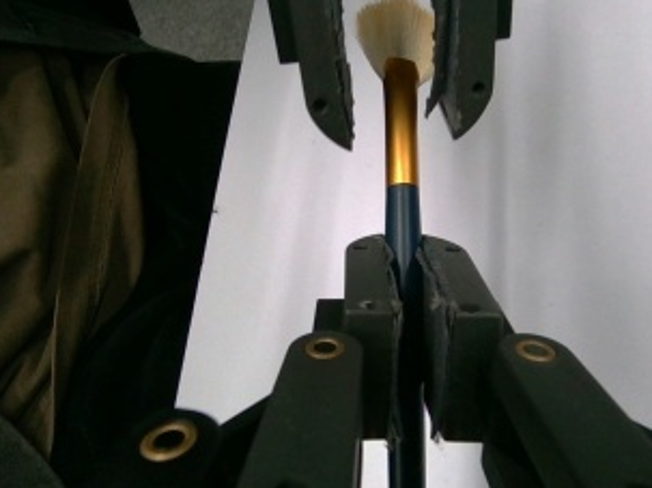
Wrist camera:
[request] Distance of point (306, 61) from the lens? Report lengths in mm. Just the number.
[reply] 93
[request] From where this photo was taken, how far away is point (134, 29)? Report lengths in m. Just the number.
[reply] 0.487
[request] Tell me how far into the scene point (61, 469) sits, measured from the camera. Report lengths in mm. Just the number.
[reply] 287
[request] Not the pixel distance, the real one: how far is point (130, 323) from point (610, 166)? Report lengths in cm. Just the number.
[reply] 29.8
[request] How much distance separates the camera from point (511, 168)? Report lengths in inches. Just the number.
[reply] 8.3
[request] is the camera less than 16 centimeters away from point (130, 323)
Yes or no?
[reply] no
